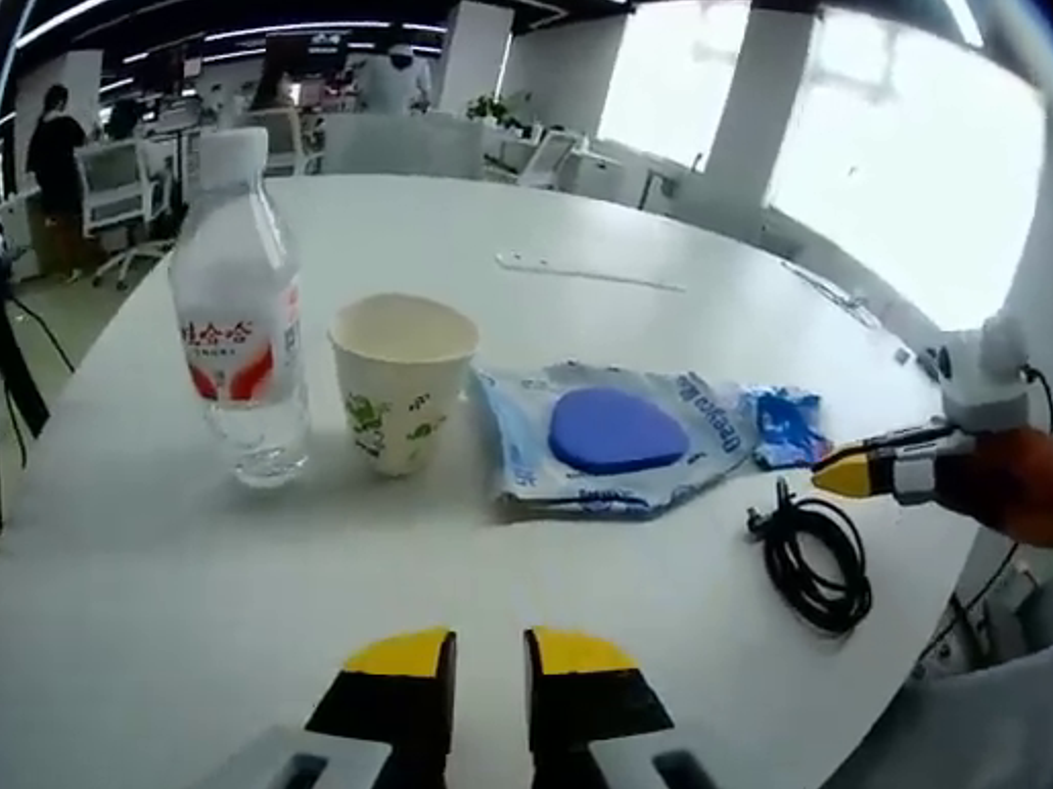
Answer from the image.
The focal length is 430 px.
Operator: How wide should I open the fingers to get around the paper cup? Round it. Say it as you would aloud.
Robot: six centimetres
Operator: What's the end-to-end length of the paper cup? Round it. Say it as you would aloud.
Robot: nine centimetres
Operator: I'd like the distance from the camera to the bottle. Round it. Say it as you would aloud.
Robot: thirteen centimetres
